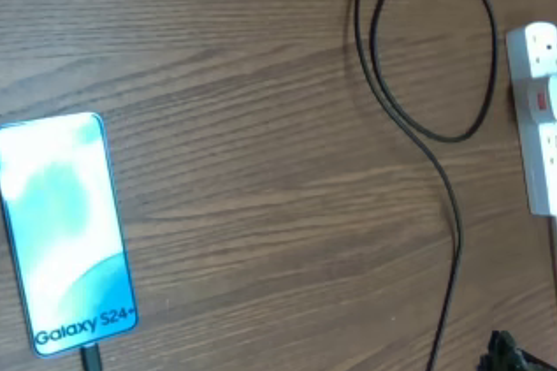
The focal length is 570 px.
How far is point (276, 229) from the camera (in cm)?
47.9
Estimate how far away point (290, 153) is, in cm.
48.7
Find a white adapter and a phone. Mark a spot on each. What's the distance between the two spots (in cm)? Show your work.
White adapter: at (550, 99), depth ≈ 57.3 cm
Phone: at (50, 150), depth ≈ 38.8 cm
Difference across the image ≈ 45.5 cm
Depth difference = 57.3 - 38.8 = 18.5 cm
Distance = √(difference across the image² + depth difference²) = √(45.5² + 18.5²) = 49.1 cm
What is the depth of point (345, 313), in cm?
51.0
